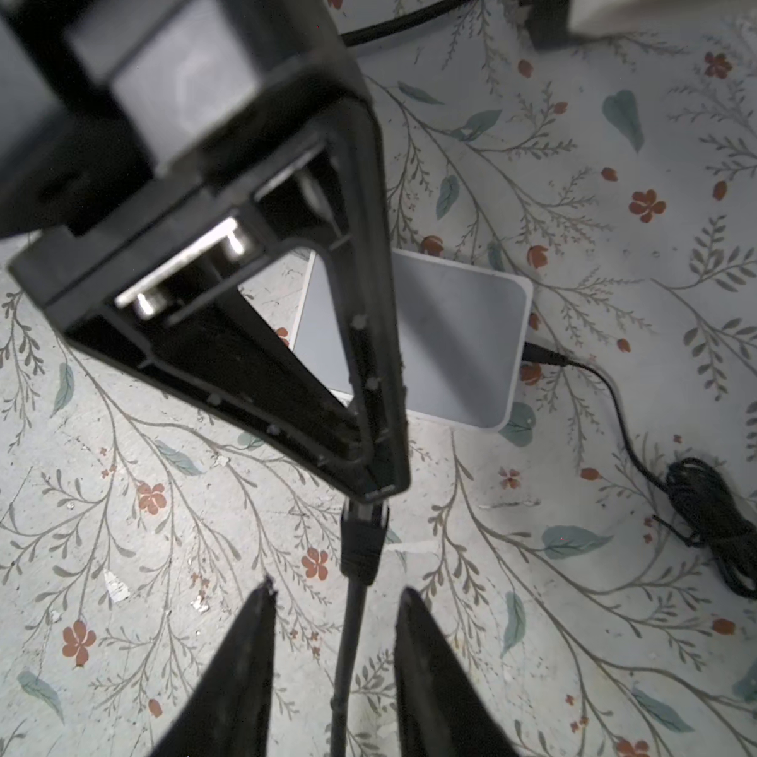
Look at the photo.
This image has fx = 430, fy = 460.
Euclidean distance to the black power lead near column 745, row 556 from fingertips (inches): 8
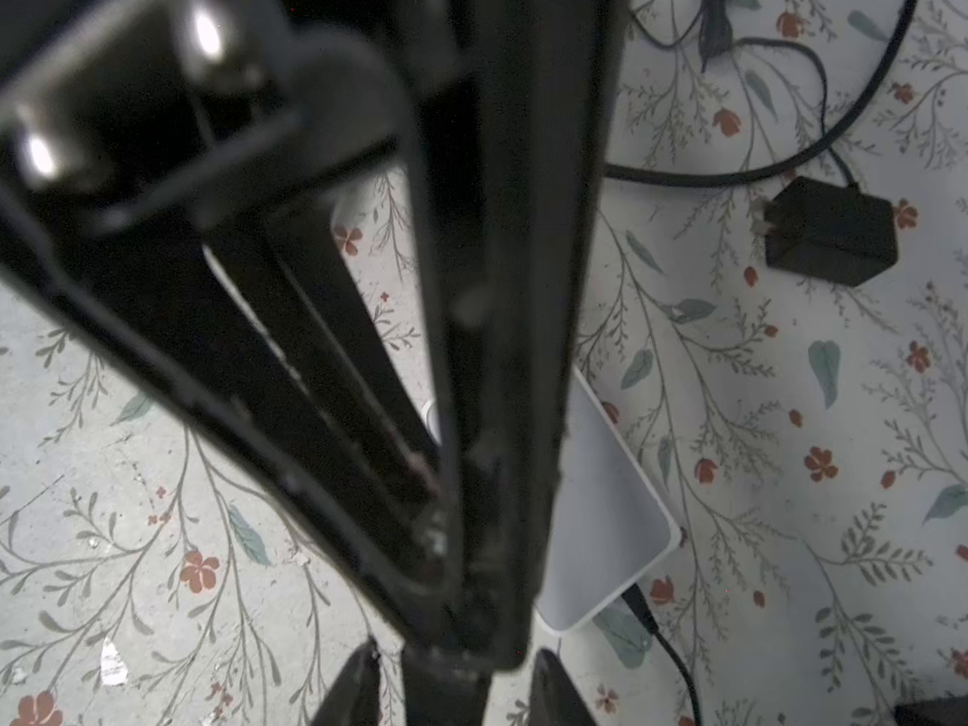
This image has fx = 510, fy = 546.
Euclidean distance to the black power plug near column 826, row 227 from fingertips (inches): 10
